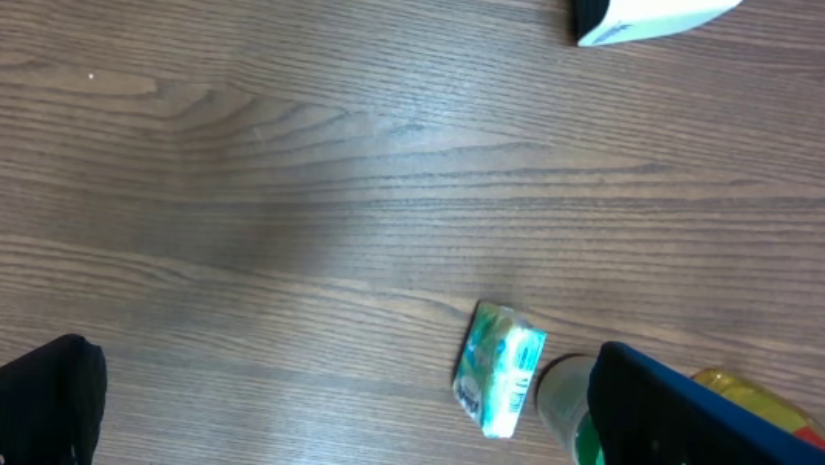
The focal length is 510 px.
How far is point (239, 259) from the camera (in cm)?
36.0
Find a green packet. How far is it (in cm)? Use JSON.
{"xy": [505, 343], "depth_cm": 32.5}
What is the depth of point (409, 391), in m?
0.377
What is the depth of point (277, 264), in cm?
36.2
